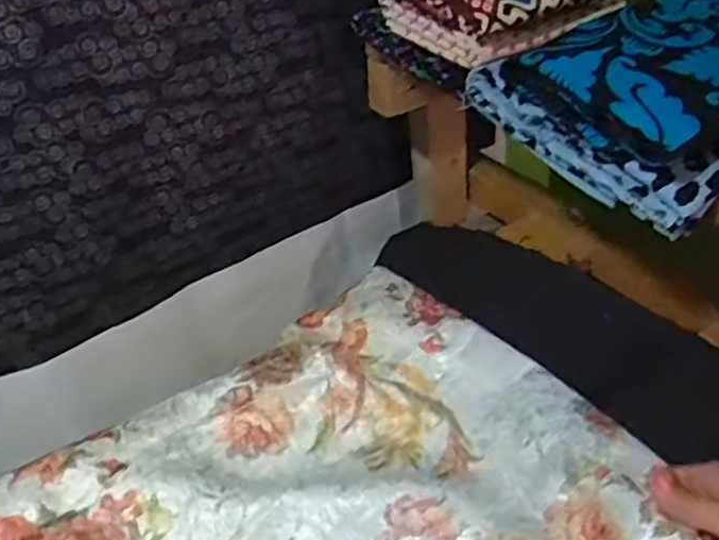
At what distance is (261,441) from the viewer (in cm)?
61.5

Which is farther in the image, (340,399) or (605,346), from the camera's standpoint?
(605,346)

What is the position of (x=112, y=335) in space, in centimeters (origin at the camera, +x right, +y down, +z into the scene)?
(-28.8, 7.5, 86.7)

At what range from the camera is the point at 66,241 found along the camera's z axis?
70.1 centimetres

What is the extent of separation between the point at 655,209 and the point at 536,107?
0.113 m

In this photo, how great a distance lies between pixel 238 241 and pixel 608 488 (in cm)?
48.9

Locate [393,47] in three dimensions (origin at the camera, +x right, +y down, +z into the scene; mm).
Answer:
(31, -206, 658)

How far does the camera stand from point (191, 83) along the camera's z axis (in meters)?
0.706

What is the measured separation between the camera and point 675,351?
65.9 cm

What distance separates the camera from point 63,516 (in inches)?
22.56

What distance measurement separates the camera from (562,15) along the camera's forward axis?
598mm

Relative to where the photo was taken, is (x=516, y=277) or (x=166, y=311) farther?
(x=166, y=311)

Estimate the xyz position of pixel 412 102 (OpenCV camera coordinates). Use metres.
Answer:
(0.054, -0.170, 0.723)

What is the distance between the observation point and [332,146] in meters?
0.833

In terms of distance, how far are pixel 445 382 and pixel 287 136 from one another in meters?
0.341

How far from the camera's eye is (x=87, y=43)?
632 mm

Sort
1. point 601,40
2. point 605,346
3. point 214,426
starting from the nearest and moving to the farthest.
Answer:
1. point 601,40
2. point 214,426
3. point 605,346

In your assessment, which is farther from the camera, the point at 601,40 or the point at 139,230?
the point at 139,230

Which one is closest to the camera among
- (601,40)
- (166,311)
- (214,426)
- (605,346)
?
(601,40)

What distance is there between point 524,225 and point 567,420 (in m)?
0.308

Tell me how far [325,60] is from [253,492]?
17.77 inches

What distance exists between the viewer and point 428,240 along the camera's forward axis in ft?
2.719

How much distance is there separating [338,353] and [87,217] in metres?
0.275
